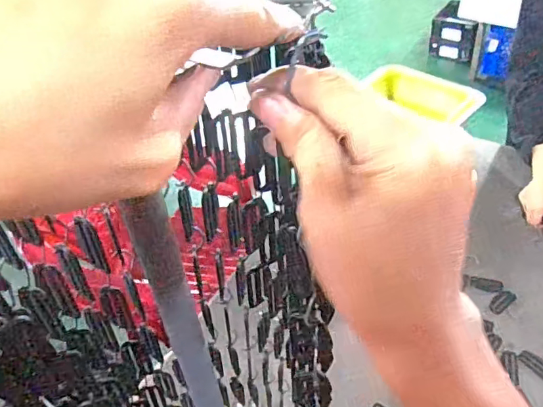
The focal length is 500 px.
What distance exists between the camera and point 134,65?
4.21 inches

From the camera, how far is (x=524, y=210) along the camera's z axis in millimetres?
1039

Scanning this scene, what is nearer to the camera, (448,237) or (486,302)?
(448,237)

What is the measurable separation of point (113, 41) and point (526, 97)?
1.152m

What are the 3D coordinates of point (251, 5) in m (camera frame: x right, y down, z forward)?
(-0.005, -0.057, 0.143)

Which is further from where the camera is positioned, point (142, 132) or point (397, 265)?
point (397, 265)

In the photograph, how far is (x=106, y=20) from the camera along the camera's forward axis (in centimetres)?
10.4

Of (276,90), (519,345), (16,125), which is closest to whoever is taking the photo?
(16,125)

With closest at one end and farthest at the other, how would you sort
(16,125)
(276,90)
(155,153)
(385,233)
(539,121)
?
(16,125), (155,153), (385,233), (276,90), (539,121)

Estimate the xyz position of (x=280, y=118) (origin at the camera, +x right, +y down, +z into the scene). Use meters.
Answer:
(0.003, -0.033, 0.192)

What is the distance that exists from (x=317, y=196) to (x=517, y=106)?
3.572 feet

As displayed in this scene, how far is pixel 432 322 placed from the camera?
0.555 ft

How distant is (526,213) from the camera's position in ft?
3.397

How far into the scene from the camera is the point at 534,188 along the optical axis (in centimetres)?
102.3

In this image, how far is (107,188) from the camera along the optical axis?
0.122m

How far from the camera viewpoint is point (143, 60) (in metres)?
0.108

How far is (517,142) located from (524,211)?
0.603 ft

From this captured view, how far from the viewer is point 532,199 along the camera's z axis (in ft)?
3.339

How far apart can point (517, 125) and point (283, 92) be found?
3.572 feet

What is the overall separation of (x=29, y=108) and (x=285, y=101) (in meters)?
0.107

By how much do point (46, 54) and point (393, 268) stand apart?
119 mm

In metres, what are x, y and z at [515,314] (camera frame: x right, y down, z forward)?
(0.441, 0.200, 0.871)
